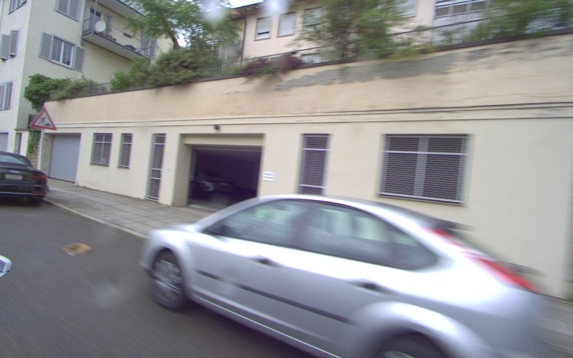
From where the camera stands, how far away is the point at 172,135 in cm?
1070

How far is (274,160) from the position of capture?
27.3 ft

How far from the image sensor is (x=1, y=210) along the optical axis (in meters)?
7.37

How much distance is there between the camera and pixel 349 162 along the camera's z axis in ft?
23.4

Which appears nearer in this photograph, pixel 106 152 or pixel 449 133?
pixel 449 133

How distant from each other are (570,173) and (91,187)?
16251mm

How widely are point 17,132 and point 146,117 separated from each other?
13.8 meters

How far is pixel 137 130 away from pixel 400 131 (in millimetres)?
10075

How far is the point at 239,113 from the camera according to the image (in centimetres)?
908

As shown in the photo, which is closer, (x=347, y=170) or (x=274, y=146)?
(x=347, y=170)

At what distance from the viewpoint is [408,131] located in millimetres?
6497

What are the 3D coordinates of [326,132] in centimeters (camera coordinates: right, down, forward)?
(99, -134, 746)

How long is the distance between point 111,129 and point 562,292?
1531 centimetres

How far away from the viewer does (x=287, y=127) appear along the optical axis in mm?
8103

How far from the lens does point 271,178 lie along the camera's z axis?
830 centimetres

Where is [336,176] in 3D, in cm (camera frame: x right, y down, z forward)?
(120, -26, 729)

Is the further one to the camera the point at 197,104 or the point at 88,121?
the point at 88,121

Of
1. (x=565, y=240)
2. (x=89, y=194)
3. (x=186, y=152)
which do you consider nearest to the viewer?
(x=565, y=240)

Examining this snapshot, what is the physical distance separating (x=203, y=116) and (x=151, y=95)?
10.7 ft

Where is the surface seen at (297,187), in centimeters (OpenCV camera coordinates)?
(28, 1, 791)

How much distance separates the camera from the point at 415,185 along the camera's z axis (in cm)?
1349

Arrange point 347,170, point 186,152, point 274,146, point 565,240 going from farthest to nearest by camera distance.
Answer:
1. point 186,152
2. point 274,146
3. point 347,170
4. point 565,240

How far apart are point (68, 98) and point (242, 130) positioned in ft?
39.0
